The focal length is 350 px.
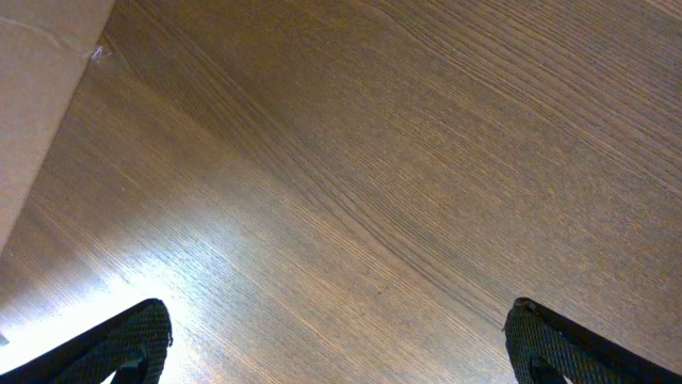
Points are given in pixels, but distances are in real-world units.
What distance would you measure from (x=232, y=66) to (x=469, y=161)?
24.1 centimetres

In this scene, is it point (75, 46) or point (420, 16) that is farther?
point (75, 46)

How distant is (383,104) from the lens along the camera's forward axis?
307 mm

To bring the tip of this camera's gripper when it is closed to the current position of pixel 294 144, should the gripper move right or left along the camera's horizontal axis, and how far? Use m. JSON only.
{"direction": "left", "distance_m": 0.045}

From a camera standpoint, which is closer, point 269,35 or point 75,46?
point 269,35

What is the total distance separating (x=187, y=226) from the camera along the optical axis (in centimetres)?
36.4

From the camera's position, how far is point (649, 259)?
0.265 meters

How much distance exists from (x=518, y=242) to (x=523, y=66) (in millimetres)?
144

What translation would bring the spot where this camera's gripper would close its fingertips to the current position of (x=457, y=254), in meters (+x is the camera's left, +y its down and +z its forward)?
(-0.101, 0.019, 0.204)

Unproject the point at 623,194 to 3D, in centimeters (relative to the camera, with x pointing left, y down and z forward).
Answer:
(-21.9, 0.1, 26.7)

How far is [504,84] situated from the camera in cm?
28.2

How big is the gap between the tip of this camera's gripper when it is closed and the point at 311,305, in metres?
0.254

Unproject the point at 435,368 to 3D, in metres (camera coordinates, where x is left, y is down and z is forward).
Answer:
(-0.084, 0.158, 0.311)

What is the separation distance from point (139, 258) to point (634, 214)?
471 mm

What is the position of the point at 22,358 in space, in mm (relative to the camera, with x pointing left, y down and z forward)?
(406, 211, 436)

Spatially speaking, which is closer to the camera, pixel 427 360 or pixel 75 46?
pixel 427 360

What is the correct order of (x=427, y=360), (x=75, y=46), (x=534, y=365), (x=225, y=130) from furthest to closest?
(x=75, y=46) → (x=225, y=130) → (x=427, y=360) → (x=534, y=365)

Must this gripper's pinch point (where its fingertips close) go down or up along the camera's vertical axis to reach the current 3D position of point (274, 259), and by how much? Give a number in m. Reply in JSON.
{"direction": "down", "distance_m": 0.032}

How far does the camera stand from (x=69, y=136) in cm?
39.4

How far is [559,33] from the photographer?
0.270m

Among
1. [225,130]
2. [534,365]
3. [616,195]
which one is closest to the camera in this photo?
[534,365]

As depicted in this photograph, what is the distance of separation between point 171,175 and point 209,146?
2.19 inches

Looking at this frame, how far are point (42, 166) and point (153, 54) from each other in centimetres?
20.2

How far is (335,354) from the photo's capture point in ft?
1.093

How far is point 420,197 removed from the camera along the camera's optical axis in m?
0.304

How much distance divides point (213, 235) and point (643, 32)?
0.406 meters

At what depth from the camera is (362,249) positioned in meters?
0.319
